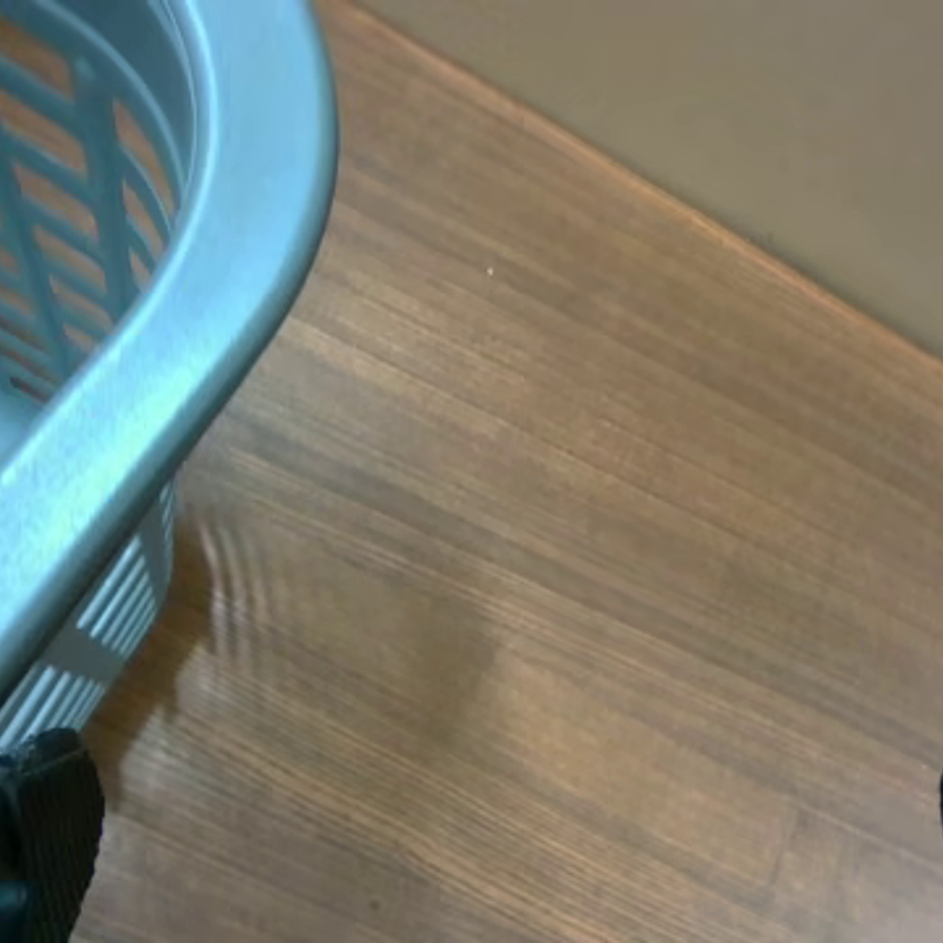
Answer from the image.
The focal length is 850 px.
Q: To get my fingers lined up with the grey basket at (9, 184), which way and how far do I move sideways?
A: left: 0.129 m
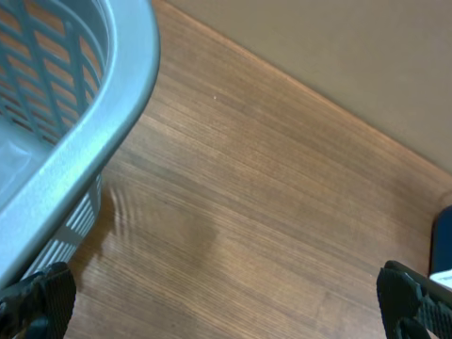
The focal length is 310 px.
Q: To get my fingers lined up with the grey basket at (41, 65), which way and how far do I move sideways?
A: left: 0.127 m
